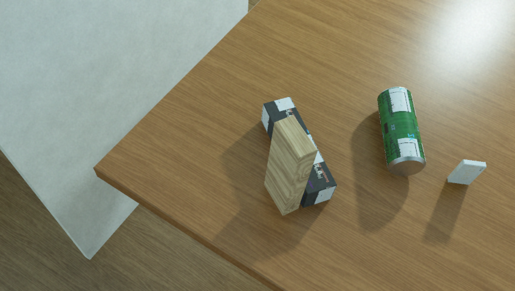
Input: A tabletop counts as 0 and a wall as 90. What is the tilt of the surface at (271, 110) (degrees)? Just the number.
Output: 1
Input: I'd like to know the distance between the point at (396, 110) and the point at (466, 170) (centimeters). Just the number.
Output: 12.9
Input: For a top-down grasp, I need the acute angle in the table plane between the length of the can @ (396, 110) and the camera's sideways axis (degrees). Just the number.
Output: 88
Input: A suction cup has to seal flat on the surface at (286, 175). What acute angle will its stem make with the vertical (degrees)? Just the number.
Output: 90
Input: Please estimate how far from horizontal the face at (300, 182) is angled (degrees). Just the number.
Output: 90
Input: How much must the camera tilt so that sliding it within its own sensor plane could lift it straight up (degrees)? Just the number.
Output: 57
